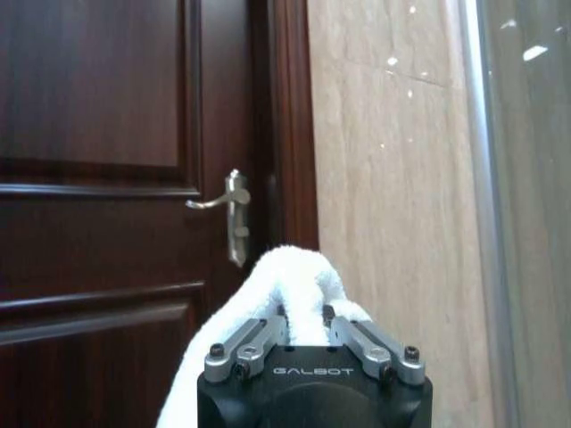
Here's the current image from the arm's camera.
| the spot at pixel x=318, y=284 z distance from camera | 20.9 cm |
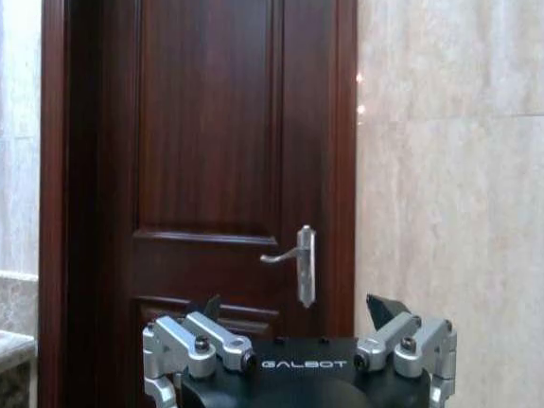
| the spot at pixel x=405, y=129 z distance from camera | 60.3 cm |
